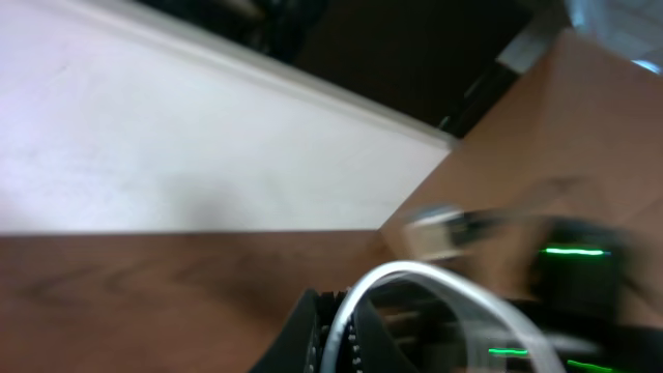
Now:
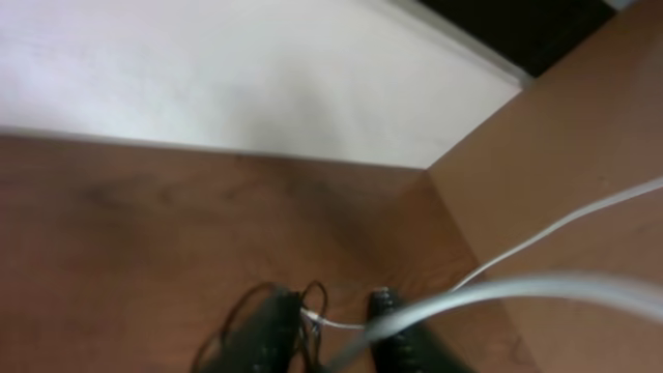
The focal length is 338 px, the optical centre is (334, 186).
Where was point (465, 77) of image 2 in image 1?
[396, 145]
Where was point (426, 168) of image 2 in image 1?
[378, 228]
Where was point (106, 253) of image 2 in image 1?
[42, 354]
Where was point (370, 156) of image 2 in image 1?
[321, 223]
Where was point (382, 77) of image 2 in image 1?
[320, 152]
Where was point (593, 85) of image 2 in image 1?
[505, 144]
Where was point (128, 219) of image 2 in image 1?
[70, 313]
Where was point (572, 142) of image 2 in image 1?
[498, 194]
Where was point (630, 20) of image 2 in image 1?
[521, 92]
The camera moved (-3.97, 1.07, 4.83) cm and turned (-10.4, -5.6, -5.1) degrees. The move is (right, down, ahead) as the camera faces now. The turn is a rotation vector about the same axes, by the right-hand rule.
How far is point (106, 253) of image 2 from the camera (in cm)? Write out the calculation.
Same point in image 1: (42, 354)
Lens distortion: small
Without the rotation = (42, 354) rotated by (10.4, 5.6, 5.1) degrees = (101, 253)
Shift in x = 101 - 106 = -5 px, too small to triangulate
Depth: about 43.6 cm
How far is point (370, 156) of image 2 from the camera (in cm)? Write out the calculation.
Same point in image 1: (321, 223)
Lens distortion: small
Without the rotation = (321, 223) rotated by (10.4, 5.6, 5.1) degrees = (354, 162)
Shift in x = 354 - 370 = -16 px
Pixels from centre = 354 - 334 = 20 px
Depth = (focal length * move right - pixels from centre * move ahead) / shift = (338 * (-3.97) - 20 * 4.83) / (-16) = (-1341.86 - 96.6) / (-16) = -1438.46 / (-16) = 89.9 cm
